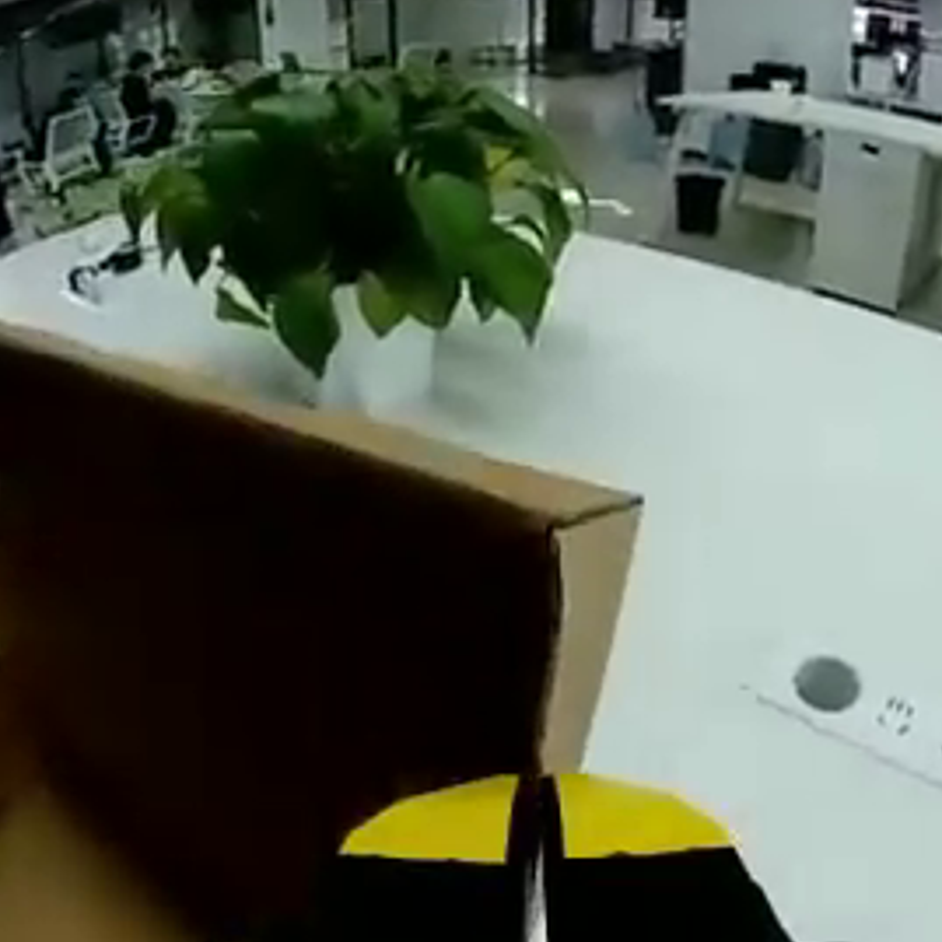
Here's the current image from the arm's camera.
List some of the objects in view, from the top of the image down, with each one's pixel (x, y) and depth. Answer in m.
1. white office chair: [124, 134]; 4.618 m
2. white office chair: [71, 155]; 4.285 m
3. trash bin: [698, 194]; 3.676 m
4. green potted plant: [348, 218]; 0.500 m

